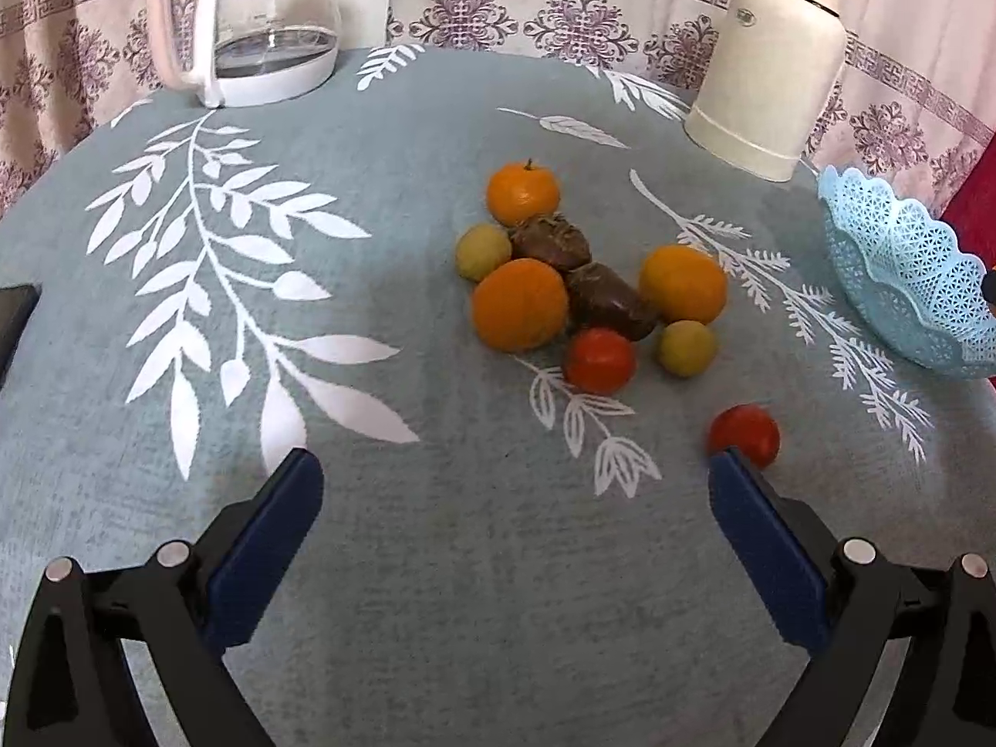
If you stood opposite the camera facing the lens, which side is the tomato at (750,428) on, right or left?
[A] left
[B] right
[A] left
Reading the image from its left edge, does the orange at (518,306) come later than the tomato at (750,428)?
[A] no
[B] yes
[A] no
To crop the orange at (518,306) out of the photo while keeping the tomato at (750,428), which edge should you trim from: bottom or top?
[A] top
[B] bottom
[A] top
